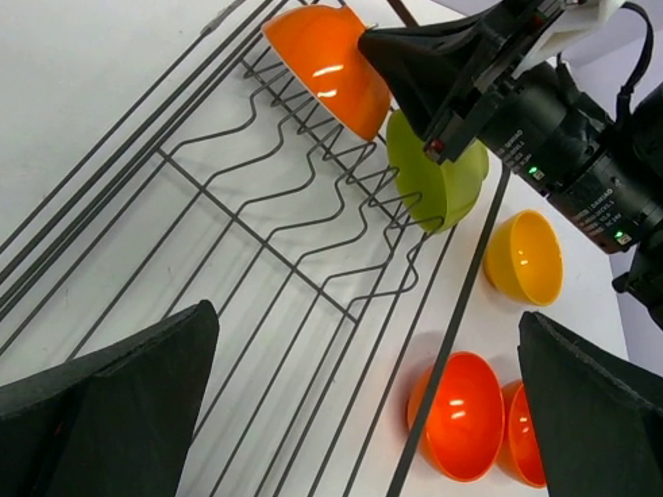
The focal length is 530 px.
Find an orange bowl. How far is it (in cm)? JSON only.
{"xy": [328, 58], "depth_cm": 35.1}
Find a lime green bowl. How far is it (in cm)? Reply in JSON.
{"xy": [436, 180], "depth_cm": 42.8}
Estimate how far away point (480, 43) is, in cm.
26.6
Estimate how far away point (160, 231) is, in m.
0.366
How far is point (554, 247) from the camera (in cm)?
64.6
